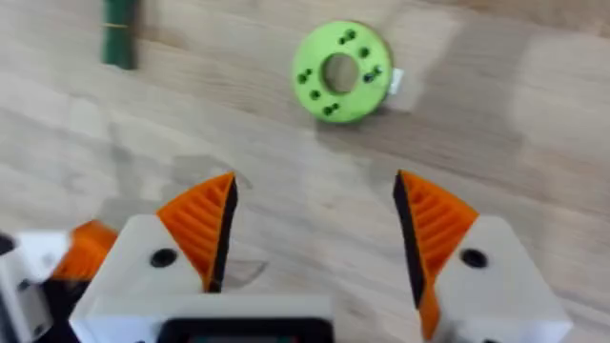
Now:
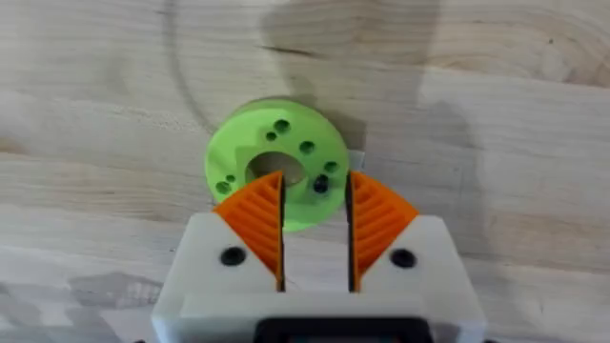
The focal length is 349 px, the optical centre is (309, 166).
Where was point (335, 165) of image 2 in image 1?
[380, 71]
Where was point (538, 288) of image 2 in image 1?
[540, 225]
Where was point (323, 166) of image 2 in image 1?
[373, 67]
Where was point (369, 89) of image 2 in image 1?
[414, 21]
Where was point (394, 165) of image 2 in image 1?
[425, 85]
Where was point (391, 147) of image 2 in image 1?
[424, 69]
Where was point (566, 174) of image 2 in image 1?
[562, 109]
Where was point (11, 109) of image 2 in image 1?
[186, 16]
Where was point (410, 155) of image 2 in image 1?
[438, 78]
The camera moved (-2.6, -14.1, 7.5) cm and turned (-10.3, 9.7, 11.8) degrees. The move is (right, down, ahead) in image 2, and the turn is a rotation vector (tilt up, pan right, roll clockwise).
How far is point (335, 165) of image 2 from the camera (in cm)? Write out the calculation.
Match in image 1: (380, 71)
Lens distortion: small
With the camera's turn undone = (380, 71) rotated by (10.3, -9.7, -11.8) degrees = (294, -6)
Parallax in y = -6 - 165 = -171 px
Pixels from centre = -6 - 166 = -172 px
Depth = (focal length * move down - pixels from centre * move ahead) / parallax = (349 * (-14.1) - (-172) * 7.5) / (-171) = (-4920.9 - (-1290)) / (-171) = -3630.9 / (-171) = 21.2 cm
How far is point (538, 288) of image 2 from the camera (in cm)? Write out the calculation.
Match in image 1: (540, 225)
Lens distortion: small
With the camera's turn undone = (540, 225) rotated by (10.3, -9.7, -11.8) degrees = (463, 121)
Parallax in y = 121 - 288 = -167 px
Pixels from centre = 121 - 166 = -45 px
Depth = (focal length * move down - pixels from centre * move ahead) / parallax = (349 * (-14.1) - (-45) * 7.5) / (-167) = (-4920.9 - (-337.5)) / (-167) = -4583.4 / (-167) = 27.4 cm
